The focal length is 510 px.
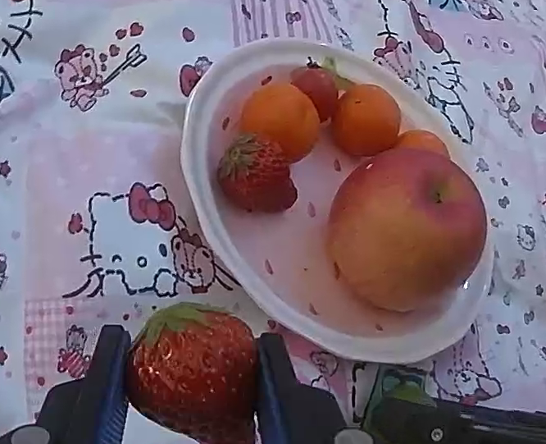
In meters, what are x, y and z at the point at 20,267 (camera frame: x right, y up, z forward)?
(-0.106, -0.020, 0.194)

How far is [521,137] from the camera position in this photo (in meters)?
0.379

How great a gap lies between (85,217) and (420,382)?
0.189 metres

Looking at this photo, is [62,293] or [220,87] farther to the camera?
[220,87]

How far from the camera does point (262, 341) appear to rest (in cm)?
11.5

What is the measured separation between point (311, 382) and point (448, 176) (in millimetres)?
117

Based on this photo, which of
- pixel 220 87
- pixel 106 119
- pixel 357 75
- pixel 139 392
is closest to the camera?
pixel 139 392

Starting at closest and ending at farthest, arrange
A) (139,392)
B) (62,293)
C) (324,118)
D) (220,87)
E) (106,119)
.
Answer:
1. (139,392)
2. (62,293)
3. (106,119)
4. (220,87)
5. (324,118)

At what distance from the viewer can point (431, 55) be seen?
0.382 meters

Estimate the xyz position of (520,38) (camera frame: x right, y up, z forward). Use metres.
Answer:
(0.258, 0.181, 0.446)

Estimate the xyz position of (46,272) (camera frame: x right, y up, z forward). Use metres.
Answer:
(-0.094, -0.022, 0.196)

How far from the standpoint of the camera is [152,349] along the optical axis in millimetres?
109

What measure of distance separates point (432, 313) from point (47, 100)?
232 millimetres

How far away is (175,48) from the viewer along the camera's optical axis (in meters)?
0.269

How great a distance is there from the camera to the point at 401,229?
0.220 m

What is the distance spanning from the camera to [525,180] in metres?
0.356

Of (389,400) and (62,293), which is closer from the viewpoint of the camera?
(62,293)

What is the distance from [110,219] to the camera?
21.2cm

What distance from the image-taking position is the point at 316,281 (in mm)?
257

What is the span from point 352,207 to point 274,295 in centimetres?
5.6

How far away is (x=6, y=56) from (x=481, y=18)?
1.363 feet

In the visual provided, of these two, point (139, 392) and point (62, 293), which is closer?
point (139, 392)

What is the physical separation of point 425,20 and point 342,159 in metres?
0.187
